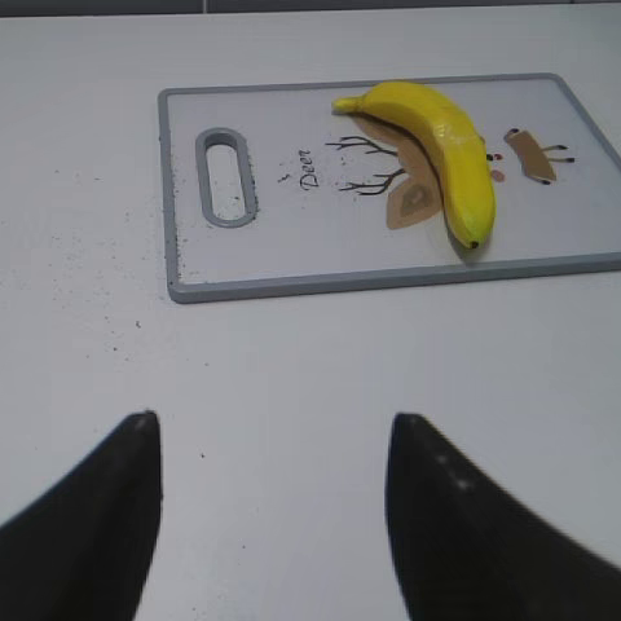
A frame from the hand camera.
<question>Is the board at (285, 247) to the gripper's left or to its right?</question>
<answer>right</answer>
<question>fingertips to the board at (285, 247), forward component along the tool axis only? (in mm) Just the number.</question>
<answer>325</answer>
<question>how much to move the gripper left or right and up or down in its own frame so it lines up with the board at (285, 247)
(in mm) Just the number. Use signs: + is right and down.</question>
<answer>(12, 54)</answer>
